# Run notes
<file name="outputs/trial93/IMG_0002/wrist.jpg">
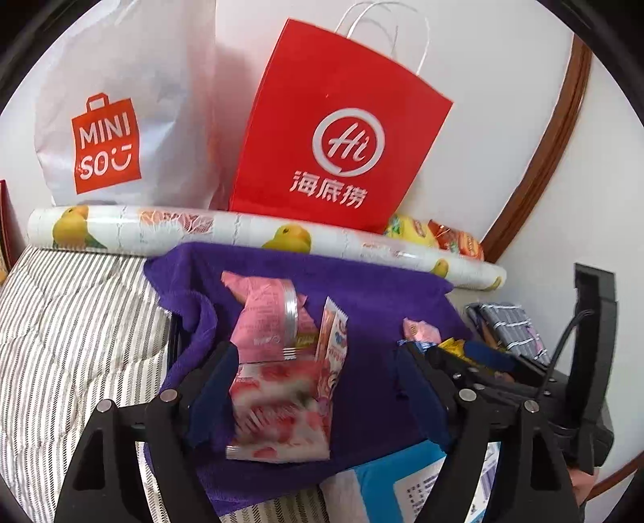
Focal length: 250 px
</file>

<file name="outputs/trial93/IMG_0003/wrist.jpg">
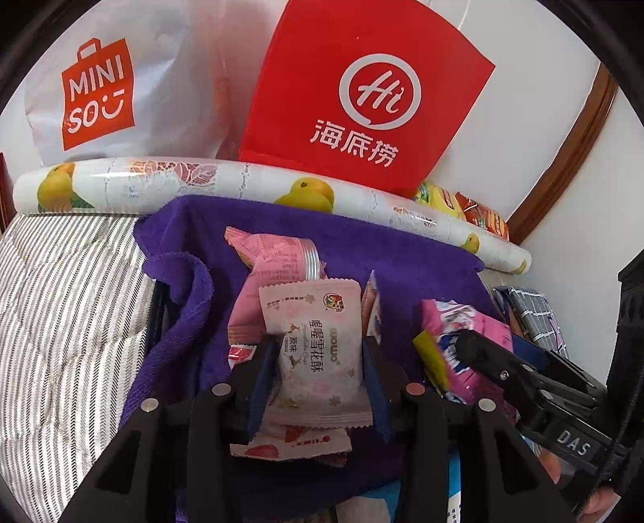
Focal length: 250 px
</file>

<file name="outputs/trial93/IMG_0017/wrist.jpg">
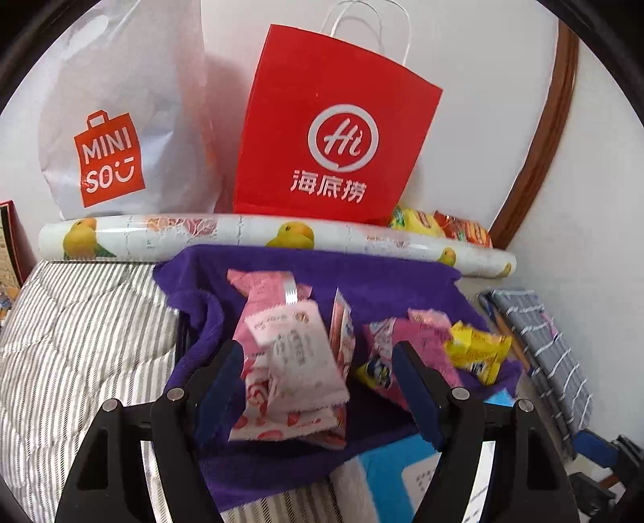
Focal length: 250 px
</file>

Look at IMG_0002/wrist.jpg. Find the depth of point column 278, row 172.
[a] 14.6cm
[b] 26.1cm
[b] 26.1cm

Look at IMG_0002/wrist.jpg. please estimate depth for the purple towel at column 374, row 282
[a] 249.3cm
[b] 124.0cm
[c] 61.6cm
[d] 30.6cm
[d] 30.6cm

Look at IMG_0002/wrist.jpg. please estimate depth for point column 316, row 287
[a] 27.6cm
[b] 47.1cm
[a] 27.6cm

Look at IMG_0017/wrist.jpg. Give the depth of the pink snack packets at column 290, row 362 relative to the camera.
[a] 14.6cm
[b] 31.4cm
[a] 14.6cm

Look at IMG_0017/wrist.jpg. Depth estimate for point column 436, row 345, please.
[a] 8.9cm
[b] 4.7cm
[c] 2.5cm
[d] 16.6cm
[d] 16.6cm

